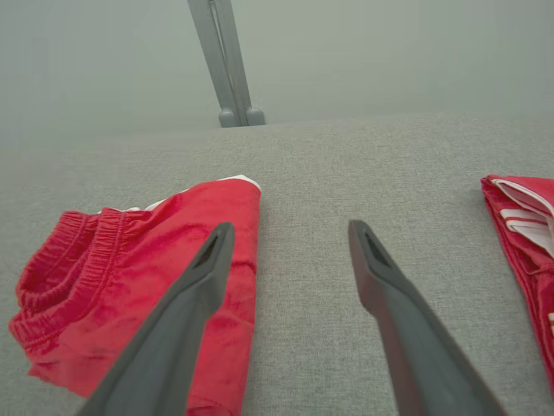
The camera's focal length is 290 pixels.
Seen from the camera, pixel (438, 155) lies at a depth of 0.30 metres.
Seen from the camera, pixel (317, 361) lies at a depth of 0.18 metres.
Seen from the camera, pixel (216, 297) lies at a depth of 0.09 metres.
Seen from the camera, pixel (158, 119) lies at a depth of 0.70 metres.
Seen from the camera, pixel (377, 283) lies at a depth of 0.08 metres.
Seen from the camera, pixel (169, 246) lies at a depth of 0.21 metres.
